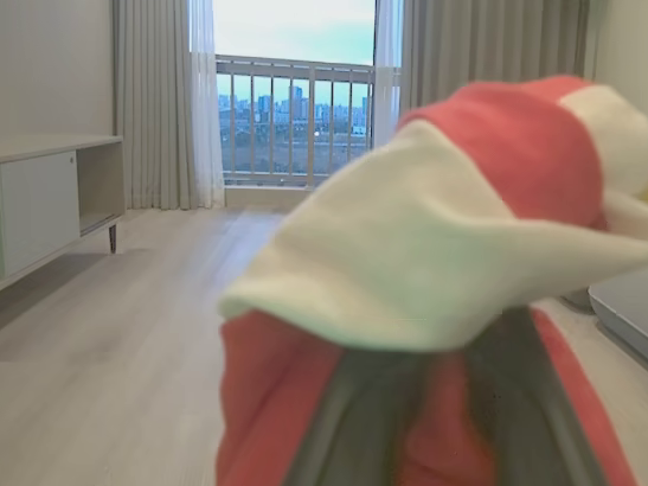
Measured in 3D, the distance from pixel (119, 76) to pixel (401, 87) is 159 centimeters.
Measured in 3D, the distance from pixel (56, 362) to pixel (66, 113) is 164 centimeters.
Measured from the camera, pixel (66, 113) is 290 centimeters away.
